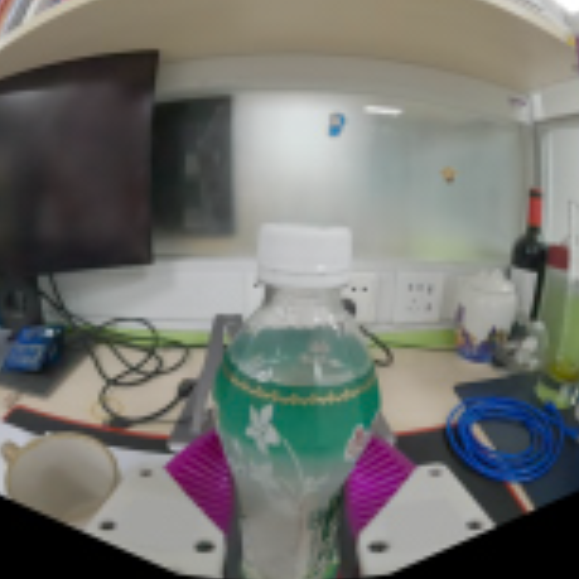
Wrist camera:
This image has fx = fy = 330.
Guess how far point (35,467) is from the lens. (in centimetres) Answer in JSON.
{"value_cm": 15.4}
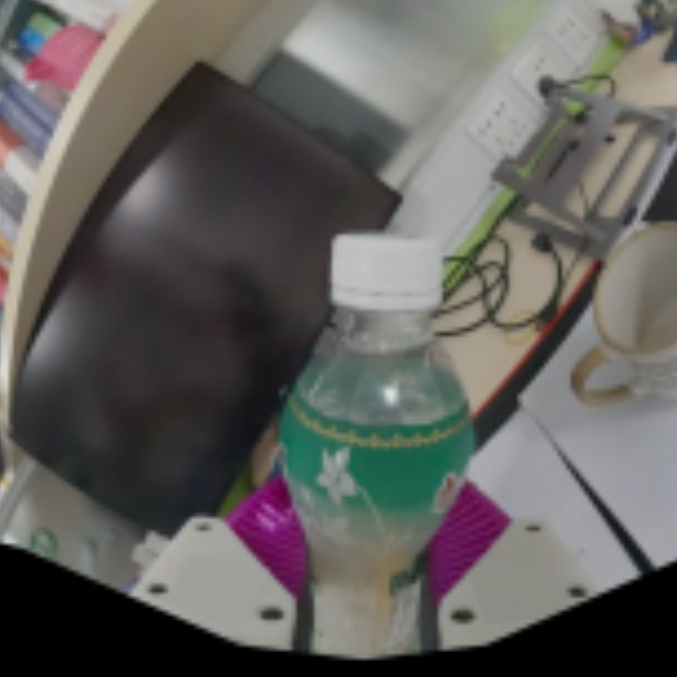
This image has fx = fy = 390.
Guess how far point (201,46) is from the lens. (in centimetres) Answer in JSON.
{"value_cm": 33.4}
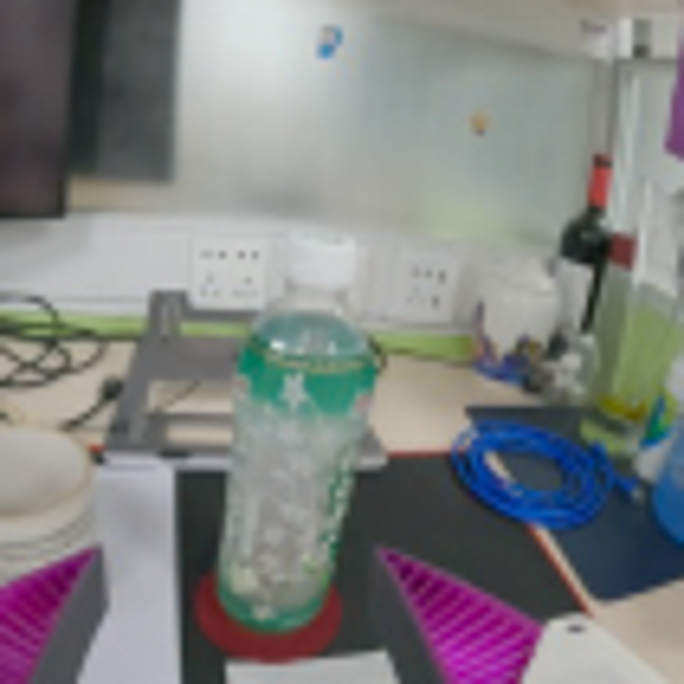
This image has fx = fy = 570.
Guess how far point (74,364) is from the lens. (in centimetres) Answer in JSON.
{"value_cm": 53.6}
